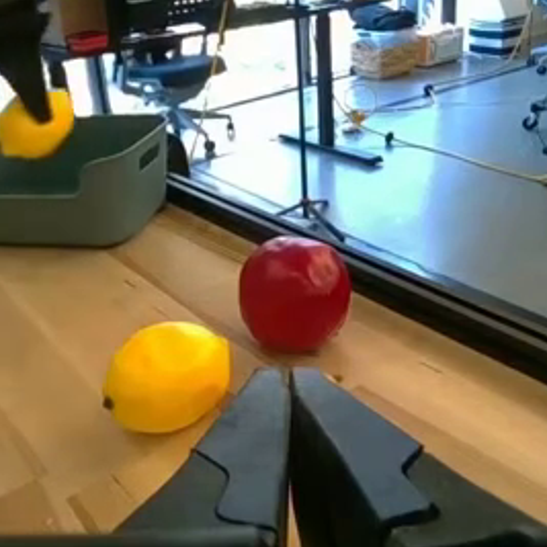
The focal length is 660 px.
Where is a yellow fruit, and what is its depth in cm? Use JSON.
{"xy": [169, 373], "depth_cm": 31.7}
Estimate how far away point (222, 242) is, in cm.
54.7
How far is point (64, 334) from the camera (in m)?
0.433
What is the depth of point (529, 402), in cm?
33.5
